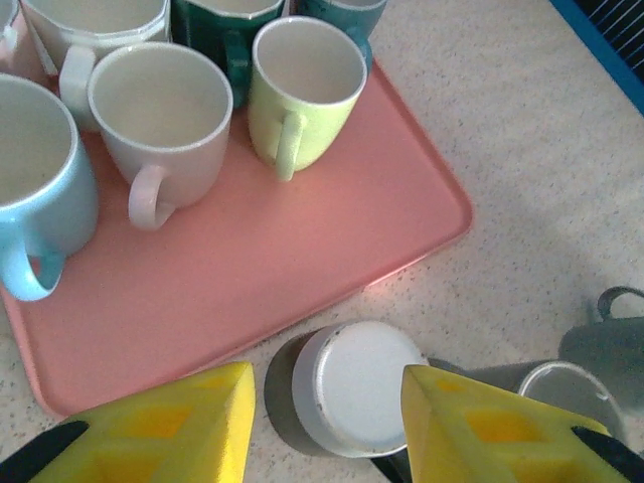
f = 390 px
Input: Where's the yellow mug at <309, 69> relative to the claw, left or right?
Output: left
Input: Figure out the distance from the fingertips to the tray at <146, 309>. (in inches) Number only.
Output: 8.8
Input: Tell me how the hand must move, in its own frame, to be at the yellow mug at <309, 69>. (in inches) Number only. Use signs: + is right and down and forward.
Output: [-0.6, -2.1, 9.9]
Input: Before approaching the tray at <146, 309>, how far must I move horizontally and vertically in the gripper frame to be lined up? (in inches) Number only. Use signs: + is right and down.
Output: [-5.1, 3.8]
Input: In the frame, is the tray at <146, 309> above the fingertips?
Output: Yes
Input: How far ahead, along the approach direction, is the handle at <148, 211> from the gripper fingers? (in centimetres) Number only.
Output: 13.4
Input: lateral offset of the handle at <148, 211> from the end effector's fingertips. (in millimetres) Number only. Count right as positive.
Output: -102
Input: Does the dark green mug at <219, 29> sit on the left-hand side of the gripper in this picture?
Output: Yes
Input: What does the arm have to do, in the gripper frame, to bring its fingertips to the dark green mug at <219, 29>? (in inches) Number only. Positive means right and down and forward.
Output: [-3.0, -3.2, 9.2]
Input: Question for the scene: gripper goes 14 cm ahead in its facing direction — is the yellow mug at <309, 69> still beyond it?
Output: Yes
